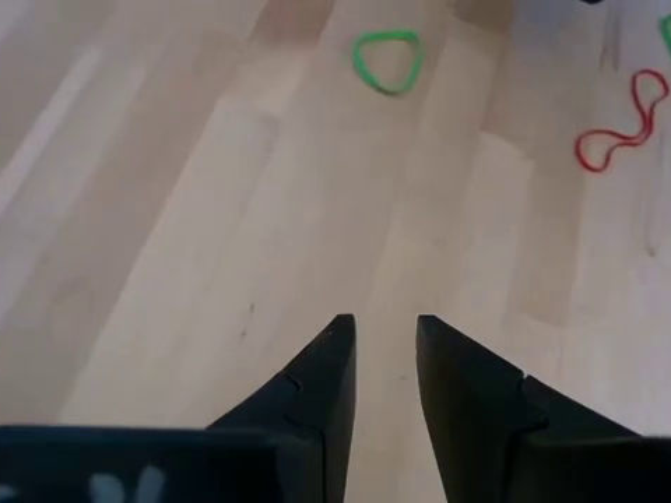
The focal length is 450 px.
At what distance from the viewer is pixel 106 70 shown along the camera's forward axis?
0.973 ft

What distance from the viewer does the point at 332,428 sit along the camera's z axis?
0.06m

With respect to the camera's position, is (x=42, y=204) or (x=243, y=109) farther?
(x=243, y=109)

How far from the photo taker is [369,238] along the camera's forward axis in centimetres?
30.2

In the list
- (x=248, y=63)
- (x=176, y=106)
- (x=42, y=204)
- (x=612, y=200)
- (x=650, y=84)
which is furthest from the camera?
(x=650, y=84)

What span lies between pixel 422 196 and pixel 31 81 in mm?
266

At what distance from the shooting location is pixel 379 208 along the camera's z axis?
0.31m

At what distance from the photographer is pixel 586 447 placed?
1.68 inches

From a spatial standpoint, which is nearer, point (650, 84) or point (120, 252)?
point (120, 252)

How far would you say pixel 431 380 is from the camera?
92 mm

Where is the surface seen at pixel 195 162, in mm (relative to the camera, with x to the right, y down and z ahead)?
(-90, -57, 291)

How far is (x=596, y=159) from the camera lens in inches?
14.47

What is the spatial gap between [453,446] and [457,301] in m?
0.23

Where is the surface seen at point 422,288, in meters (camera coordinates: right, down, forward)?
(0.058, 0.025, 0.299)

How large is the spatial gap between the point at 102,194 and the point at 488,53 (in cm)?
31.6

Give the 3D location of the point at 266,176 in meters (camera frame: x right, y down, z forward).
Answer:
(-0.046, -0.049, 0.299)

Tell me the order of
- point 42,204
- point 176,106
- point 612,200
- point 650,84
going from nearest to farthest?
point 42,204
point 176,106
point 612,200
point 650,84

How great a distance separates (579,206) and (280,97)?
0.789 feet

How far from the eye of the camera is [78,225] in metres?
0.26

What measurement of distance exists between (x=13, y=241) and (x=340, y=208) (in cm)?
19.4

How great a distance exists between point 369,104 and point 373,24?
0.07 meters

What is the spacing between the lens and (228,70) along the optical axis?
1.041 feet
